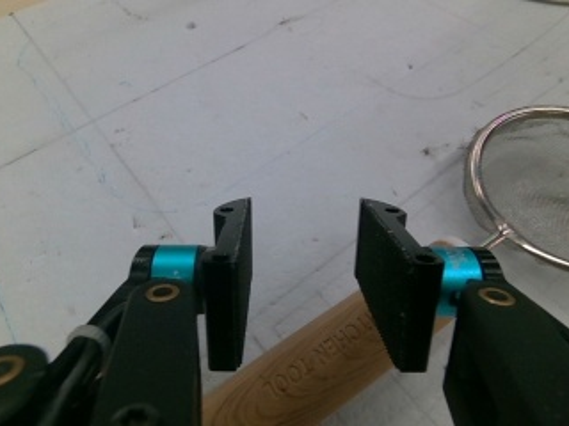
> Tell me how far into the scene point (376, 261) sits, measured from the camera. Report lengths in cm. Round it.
9
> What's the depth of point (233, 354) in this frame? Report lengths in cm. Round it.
8
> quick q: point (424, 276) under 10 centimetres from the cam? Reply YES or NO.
YES
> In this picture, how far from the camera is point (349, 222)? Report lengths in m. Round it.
0.15
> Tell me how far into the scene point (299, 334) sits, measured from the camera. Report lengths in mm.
116
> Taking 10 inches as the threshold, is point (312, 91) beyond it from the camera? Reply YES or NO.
NO
